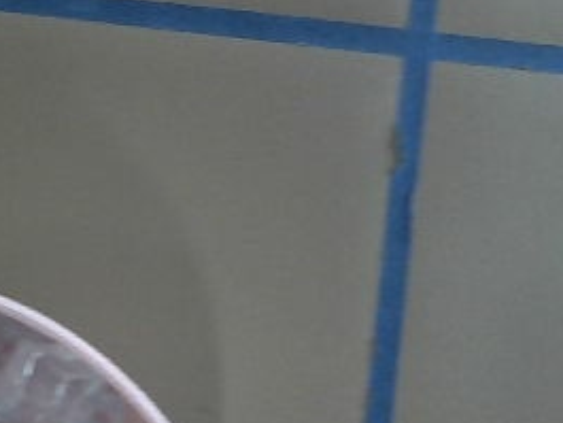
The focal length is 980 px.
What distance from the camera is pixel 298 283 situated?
14.32 inches

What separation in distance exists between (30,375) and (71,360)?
14 millimetres

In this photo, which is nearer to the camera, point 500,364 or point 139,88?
point 139,88

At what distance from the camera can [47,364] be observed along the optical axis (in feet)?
0.975

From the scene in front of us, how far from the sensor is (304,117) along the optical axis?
358 mm

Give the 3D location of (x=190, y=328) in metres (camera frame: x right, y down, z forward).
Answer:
(-0.033, 0.042, 0.360)

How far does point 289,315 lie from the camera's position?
364 millimetres

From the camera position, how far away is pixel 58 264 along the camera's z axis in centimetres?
35.1

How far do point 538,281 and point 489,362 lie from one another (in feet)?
0.111

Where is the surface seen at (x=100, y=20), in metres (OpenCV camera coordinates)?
(-0.064, -0.069, 0.345)

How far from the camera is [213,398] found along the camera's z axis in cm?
36.3

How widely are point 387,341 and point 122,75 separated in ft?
0.443

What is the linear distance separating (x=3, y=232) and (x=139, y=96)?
0.070 meters

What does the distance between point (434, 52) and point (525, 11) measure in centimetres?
3.6

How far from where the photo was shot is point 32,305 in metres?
0.351

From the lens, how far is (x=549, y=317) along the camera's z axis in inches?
14.85

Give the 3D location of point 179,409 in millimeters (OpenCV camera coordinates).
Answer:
(-37, 71, 362)

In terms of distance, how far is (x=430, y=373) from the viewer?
373 millimetres

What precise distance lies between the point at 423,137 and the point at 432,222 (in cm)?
3.1
